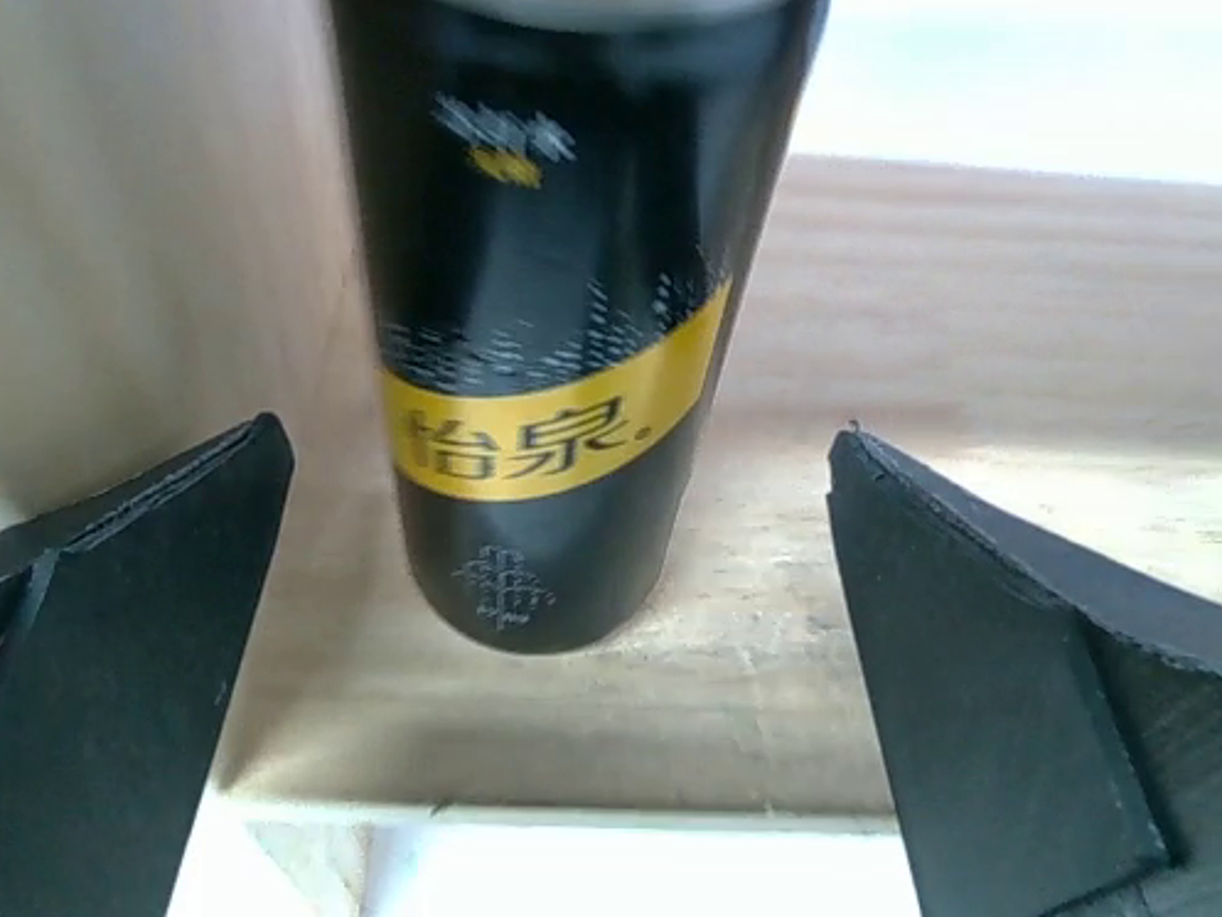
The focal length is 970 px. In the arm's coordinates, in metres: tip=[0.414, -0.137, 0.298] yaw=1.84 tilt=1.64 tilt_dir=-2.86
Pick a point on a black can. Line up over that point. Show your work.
Black can: at (549, 303)
Spot straight below the gripper: (553, 447)
Error right in the image ≈ -0.003 m
Error up in the image ≈ -0.008 m (as if seen from straight overhead; perspective puts the point's pixel above the landing spot)
Image right, in the arm's axes = (cos(yaw), sin(yaw)) = (cos(1.84), sin(1.84)) = (-0.266, 0.964)
Image up, in the arm's axes = (-sin(yaw), cos(yaw)) = (-0.964, -0.266)
Move = error right × image right + error up × image up = -0.003 × (-0.266, 0.964) + (-0.008) × (-0.964, -0.266) = (0.009, -0.001) m
Target = tip + move = (0.414, -0.137) + (0.009, -0.001) = (0.423, -0.138) m
Length of the move = √(0.009² + (-0.001)²) = 0.009 m
Lined up before moving (within 0.02 m)? 0.009 < 0.02, so yes
